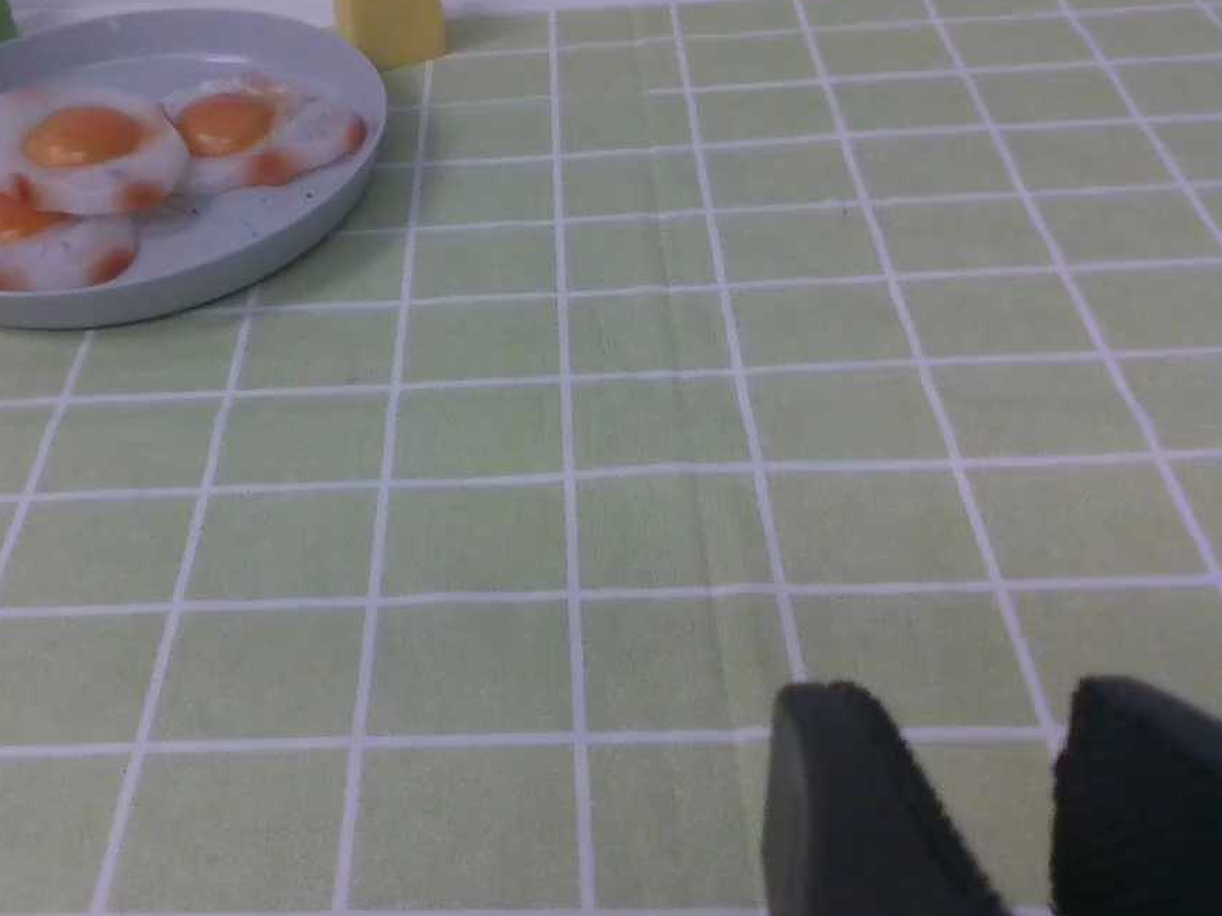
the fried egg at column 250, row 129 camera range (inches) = 18
